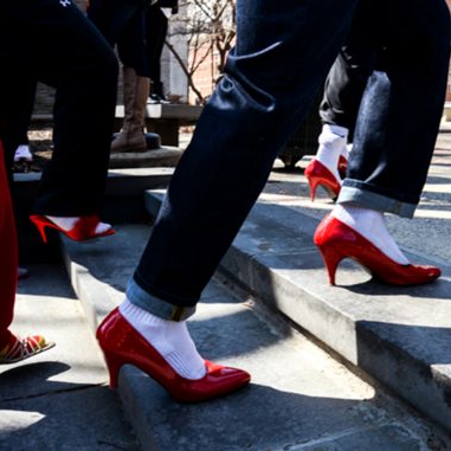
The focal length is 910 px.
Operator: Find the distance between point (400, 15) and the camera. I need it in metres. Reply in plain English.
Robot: Maybe 1.65 metres.
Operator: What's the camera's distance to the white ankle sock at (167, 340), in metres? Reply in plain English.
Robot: Maybe 1.46 metres.
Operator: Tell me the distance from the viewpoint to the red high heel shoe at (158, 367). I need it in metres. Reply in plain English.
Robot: 1.46 metres or so.
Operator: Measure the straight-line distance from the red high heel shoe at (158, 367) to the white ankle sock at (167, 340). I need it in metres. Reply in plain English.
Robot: It comes to 0.05 metres.
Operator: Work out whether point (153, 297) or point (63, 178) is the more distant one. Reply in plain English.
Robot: That would be point (63, 178).
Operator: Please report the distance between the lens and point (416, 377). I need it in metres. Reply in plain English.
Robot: Estimated at 1.41 metres.
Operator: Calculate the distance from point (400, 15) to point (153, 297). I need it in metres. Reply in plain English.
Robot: Just about 0.69 metres.
